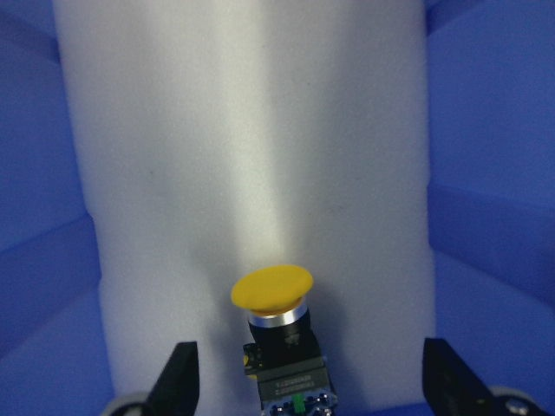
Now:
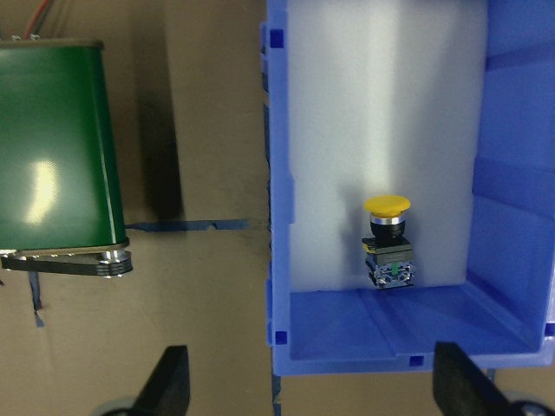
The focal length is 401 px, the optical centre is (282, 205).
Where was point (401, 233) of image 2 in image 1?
[300, 338]
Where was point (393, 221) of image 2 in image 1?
[285, 319]
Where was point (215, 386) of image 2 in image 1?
out of view
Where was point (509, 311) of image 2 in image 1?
out of view
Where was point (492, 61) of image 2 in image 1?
[434, 15]
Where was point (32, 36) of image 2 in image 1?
out of view
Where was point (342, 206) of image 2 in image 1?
[204, 291]
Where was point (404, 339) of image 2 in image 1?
out of view
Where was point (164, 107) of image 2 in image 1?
out of view
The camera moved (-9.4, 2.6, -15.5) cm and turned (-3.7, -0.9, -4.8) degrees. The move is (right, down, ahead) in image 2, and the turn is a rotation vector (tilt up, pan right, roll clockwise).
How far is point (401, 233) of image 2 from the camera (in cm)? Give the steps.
Same point in image 1: (300, 338)
Lens distortion: small
Corrected for the turn = (300, 338) rotated by (3.7, 0.9, 4.8) degrees = (296, 311)
Disparity in x = 296 - 401 = -105 px
Pixels from centre = 296 - 282 = 14 px
Depth = (focal length * move right - pixels from centre * move ahead) / disparity = (401 * (-9.4) - 14 * (-15.5)) / (-105) = (-3769.4 - (-217)) / (-105) = -3552.4 / (-105) = 33.8 cm
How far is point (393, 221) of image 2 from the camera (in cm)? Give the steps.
Same point in image 1: (285, 319)
Lens distortion: small
Corrected for the turn = (285, 319) rotated by (3.7, 0.9, 4.8) degrees = (283, 292)
Disparity in x = 283 - 393 = -110 px
Pixels from centre = 283 - 282 = 1 px
Depth = (focal length * move right - pixels from centre * move ahead) / disparity = (401 * (-9.4) - 1 * (-15.5)) / (-110) = (-3769.4 - (-15.5)) / (-110) = -3753.9 / (-110) = 34.1 cm
